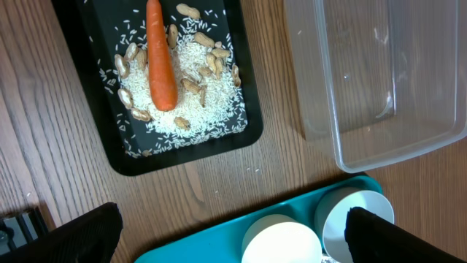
Measured from the fingertips, the carrot is 21.0 centimeters away.
The distance from the fingertips to the black tray @ column 78, row 20 is 28.8 centimeters.
The forward offset of the teal tray @ column 213, row 245 from the gripper's fingertips along the gripper's pointing direction is 17.2 centimeters.
